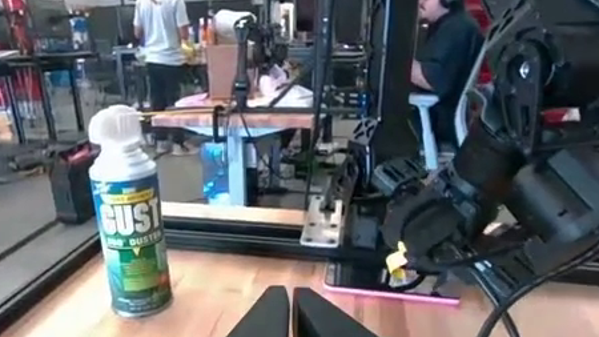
Determine whether the white nozzle near column 115, row 131 is narrower than 0.08 m. -> yes
how far the white nozzle near column 115, row 131 from the cloth near column 449, row 77
(in m) No need to be exact. -> about 2.0 m
Depth estimate for the cloth near column 449, row 77, please. (in m) No need to be exact. -> about 2.0 m
